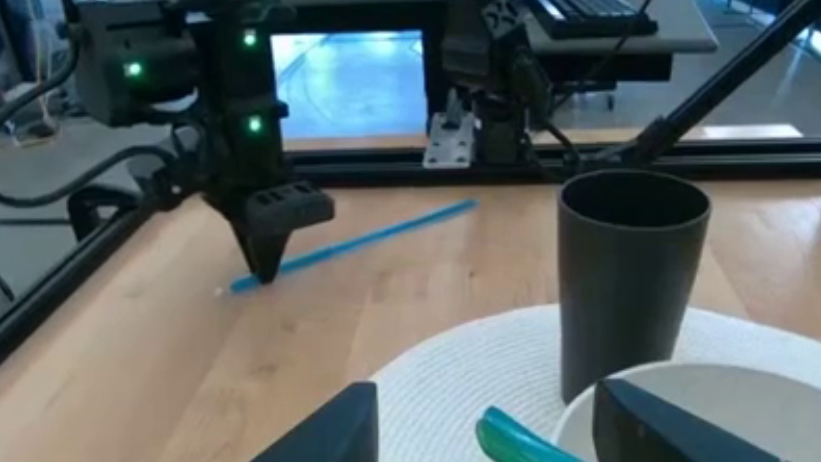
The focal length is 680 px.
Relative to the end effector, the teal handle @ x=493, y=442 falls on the right.
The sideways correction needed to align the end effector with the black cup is 8.8 cm to the right.
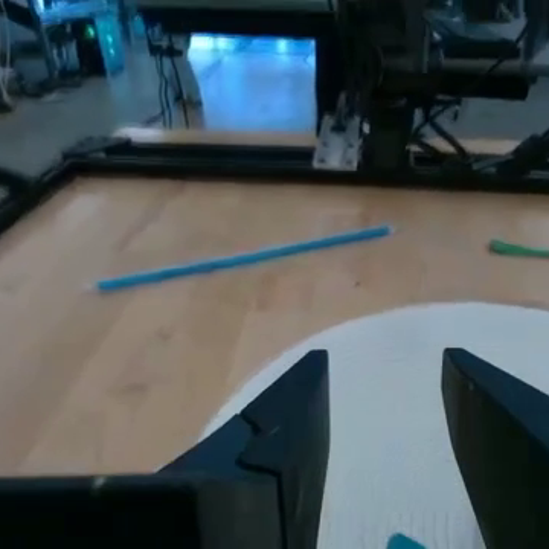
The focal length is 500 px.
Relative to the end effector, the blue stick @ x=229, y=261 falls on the left.
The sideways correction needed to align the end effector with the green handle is 14.1 cm to the right.
